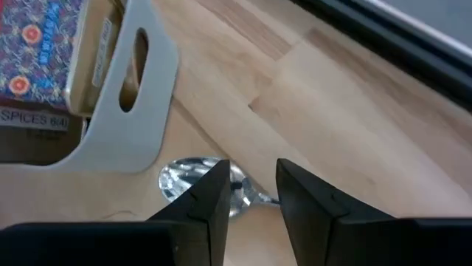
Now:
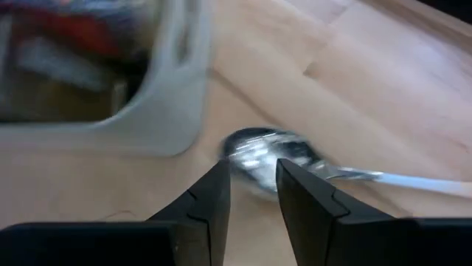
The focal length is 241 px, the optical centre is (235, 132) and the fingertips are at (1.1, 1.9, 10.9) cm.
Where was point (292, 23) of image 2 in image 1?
[246, 58]
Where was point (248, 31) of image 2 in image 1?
[208, 65]
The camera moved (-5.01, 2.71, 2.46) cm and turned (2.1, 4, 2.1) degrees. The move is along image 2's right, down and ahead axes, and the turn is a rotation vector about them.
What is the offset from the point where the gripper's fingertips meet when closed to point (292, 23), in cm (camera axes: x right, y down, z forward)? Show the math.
Same point in image 1: (246, 58)
Lens distortion: small
Corrected for the turn = (246, 58) rotated by (-2.1, -4, -2.1) degrees = (227, 68)
Parallax in x = 227 - 292 = -65 px
Pixels from centre = 227 - 235 = -8 px
Depth = (focal length * move right - pixels from centre * move ahead) / parallax = (241 * (-5.01) - (-8) * 2.46) / (-65) = (-1207.41 - (-19.68)) / (-65) = -1187.73 / (-65) = 18.3 cm
Right of the camera = (x - centre x) * depth / focal length = (292 - 235) * 18.3 / 241 = 4.3 cm
Down from the camera = (y - centre y) * depth / focal length = (23 - 132) * 18.3 / 241 = -8.3 cm
From the fingertips = (right, down, depth) - fingertips = (4.3, -8.3, 18.3) - (1.1, 1.9, 10.9) = (3.2, -10.2, 7.4) cm
Between the fingers? no
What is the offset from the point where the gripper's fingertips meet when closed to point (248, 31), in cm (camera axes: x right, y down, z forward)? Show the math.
Same point in image 1: (208, 65)
Lens distortion: small
Corrected for the turn = (208, 65) rotated by (-2.1, -4, -2.1) degrees = (189, 75)
Parallax in x = 189 - 248 = -59 px
Pixels from centre = 189 - 235 = -46 px
Depth = (focal length * move right - pixels from centre * move ahead) / parallax = (241 * (-5.01) - (-46) * 2.46) / (-59) = (-1207.41 - (-113.16)) / (-59) = -1094.25 / (-59) = 18.5 cm
Right of the camera = (x - centre x) * depth / focal length = (248 - 235) * 18.5 / 241 = 1.0 cm
Down from the camera = (y - centre y) * depth / focal length = (31 - 132) * 18.5 / 241 = -7.8 cm
From the fingertips = (right, down, depth) - fingertips = (1.0, -7.8, 18.5) - (1.1, 1.9, 10.9) = (-0.1, -9.7, 7.6) cm
Between the fingers? no
